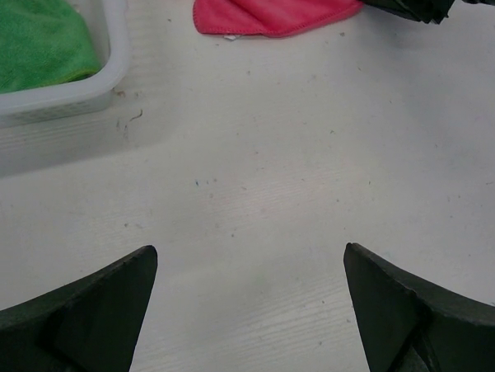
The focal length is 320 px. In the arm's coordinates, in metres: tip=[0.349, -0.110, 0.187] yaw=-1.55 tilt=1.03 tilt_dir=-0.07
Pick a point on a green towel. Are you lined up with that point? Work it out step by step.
Green towel: at (46, 48)
Spot straight below the gripper: (230, 251)
Gap right in the picture ≈ -0.153 m
Gap up in the picture ≈ 0.158 m
Picture right, in the arm's axes = (cos(yaw), sin(yaw)) = (cos(-1.55), sin(-1.55)) = (0.021, -1.000)
Picture up, in the arm's axes = (-sin(yaw), cos(yaw)) = (1.000, 0.021)
Move = gap right · picture right + gap up · picture up = -0.153 · (0.021, -1.000) + 0.158 · (1.000, 0.021) = (0.155, 0.156) m
New position = tip + move = (0.349, -0.110) + (0.155, 0.156) = (0.504, 0.046) m
Length of the move = √(0.155² + 0.156²) = 0.220 m
Lined up (within 0.02 m)? 0.220 ≥ 0.02, so no
